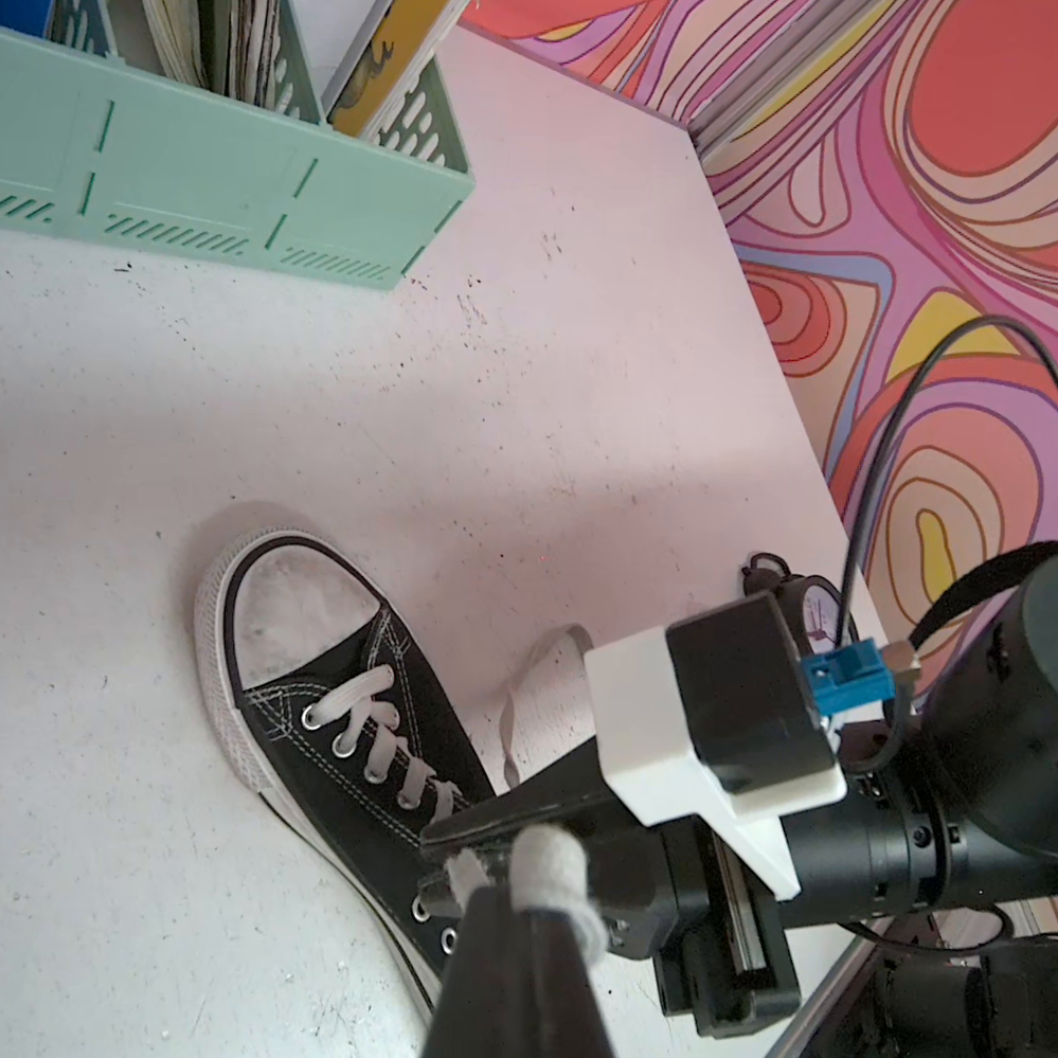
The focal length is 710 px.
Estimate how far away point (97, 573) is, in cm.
27.1
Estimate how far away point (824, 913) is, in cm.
22.5
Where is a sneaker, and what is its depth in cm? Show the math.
Pixel: (337, 728)
Edge pixels: (279, 817), (440, 690)
Apparent size = sqrt((440 - 279)^2 + (817 - 690)^2) = 205 px
Real size ≈ 8.0 cm
Distance from the camera = focal length * real size / apparent size = 710 * 8.0 / 205 = 27.7 cm
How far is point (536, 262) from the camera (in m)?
0.521
